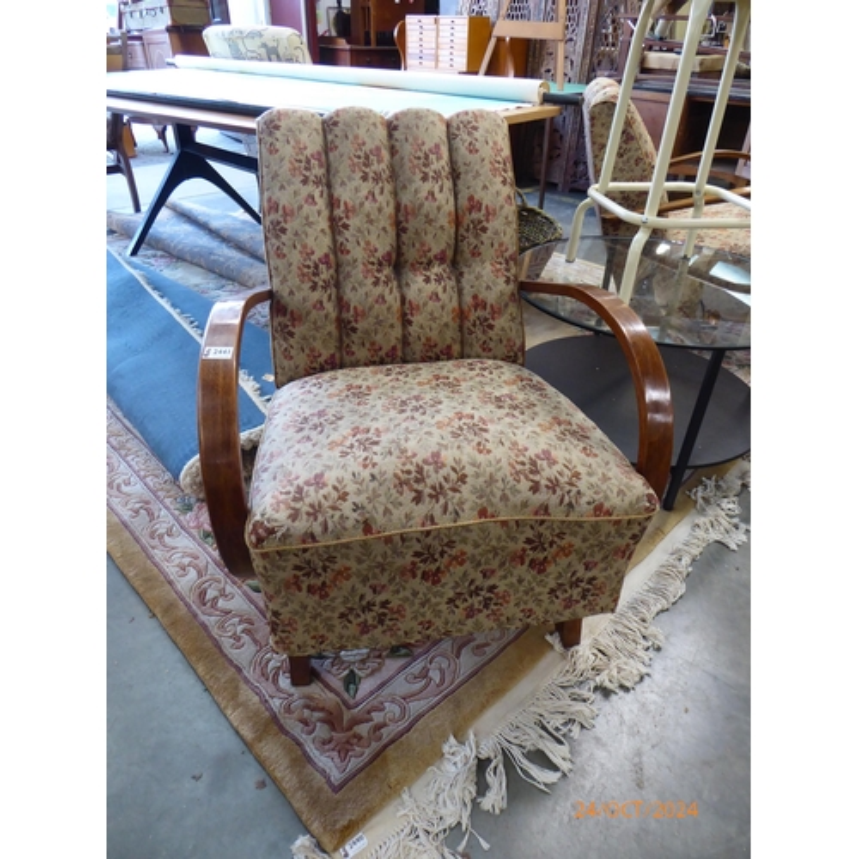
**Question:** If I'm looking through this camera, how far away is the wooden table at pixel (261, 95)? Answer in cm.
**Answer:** 229.9

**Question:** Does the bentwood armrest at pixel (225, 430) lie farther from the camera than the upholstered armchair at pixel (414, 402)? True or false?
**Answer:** False.

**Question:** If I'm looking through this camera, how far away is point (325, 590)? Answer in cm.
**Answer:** 100.3

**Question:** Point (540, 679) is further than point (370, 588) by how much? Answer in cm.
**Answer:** 16.5

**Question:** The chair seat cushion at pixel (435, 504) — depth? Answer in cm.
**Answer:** 97.3

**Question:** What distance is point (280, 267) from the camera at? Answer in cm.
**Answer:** 121.2

